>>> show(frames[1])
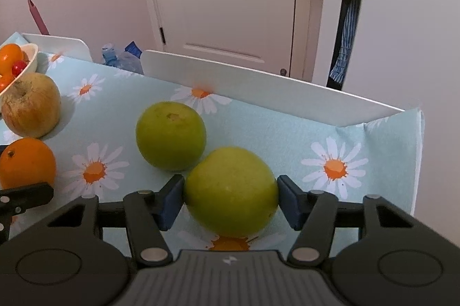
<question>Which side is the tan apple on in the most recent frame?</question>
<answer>Left.</answer>
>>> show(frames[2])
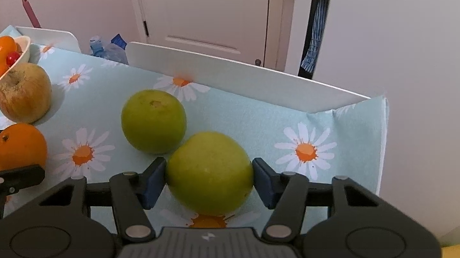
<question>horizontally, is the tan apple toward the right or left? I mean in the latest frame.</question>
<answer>Left.</answer>
